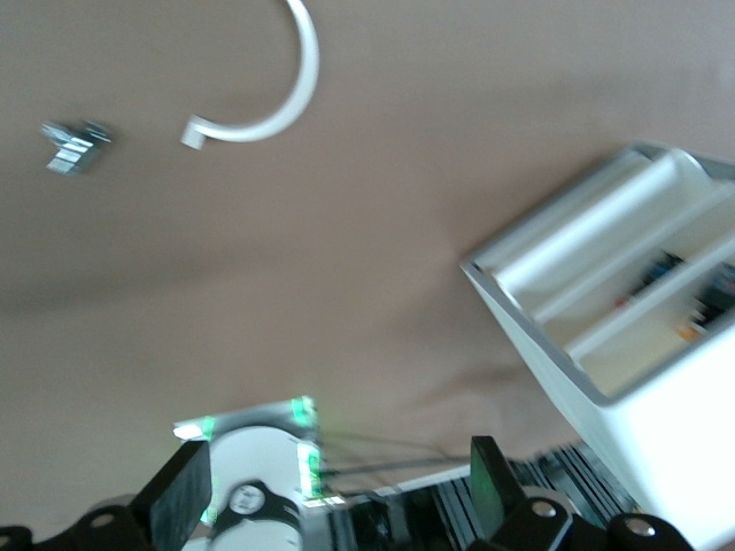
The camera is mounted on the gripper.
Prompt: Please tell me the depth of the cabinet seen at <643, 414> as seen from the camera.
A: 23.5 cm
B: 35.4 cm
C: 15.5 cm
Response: B: 35.4 cm

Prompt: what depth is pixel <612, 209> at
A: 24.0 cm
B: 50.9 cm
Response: B: 50.9 cm

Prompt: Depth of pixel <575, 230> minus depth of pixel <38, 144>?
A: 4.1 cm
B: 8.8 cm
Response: B: 8.8 cm

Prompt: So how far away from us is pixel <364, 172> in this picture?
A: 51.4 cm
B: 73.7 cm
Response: A: 51.4 cm

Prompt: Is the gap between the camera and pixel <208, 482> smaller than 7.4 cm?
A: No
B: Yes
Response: A: No

